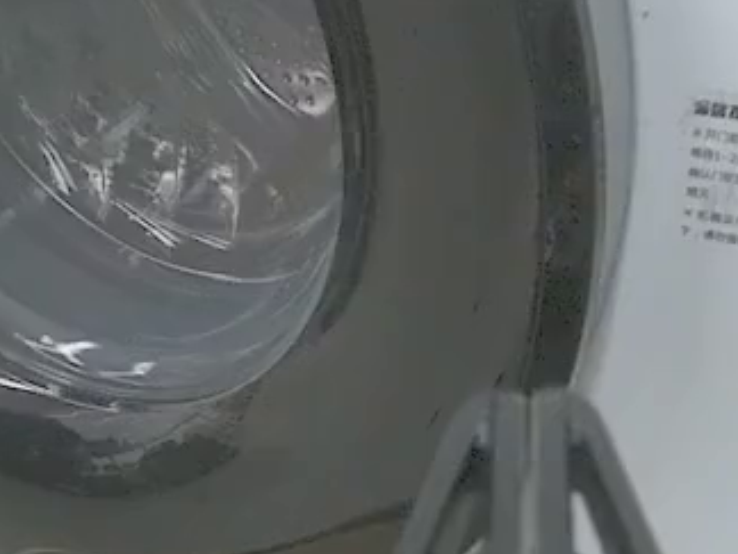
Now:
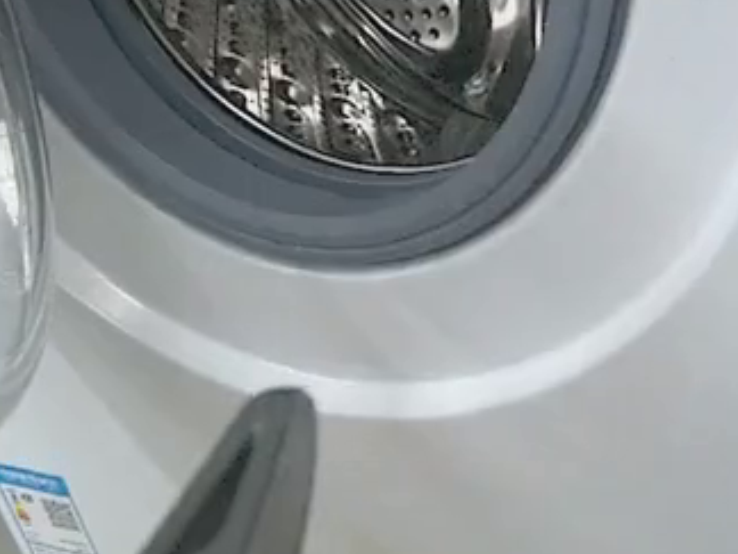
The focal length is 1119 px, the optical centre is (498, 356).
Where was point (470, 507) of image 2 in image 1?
out of view
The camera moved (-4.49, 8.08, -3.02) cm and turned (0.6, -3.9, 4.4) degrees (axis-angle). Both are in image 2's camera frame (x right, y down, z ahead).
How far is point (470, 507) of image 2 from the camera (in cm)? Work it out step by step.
Same point in image 1: out of view, so can't triangulate
Estimated depth: about 59.2 cm
